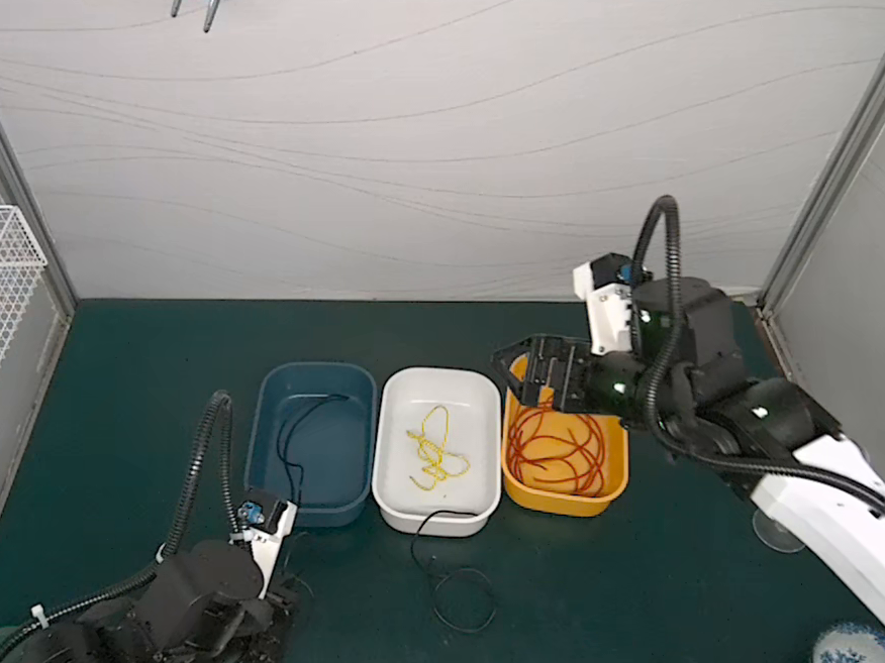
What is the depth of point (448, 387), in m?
1.052
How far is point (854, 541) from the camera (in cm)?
47.0
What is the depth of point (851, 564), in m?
0.481
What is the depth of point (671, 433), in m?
0.557
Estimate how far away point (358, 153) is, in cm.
105.0
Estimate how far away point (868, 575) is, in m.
0.469
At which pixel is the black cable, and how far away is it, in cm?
(333, 395), 110.0 cm
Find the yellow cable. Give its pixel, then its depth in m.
(431, 441), 1.023 m
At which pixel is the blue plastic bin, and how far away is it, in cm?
(335, 404), 109.8 cm
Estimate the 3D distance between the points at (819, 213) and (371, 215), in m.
0.676
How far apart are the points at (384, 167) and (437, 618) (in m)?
0.628
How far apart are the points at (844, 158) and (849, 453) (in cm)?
71.8
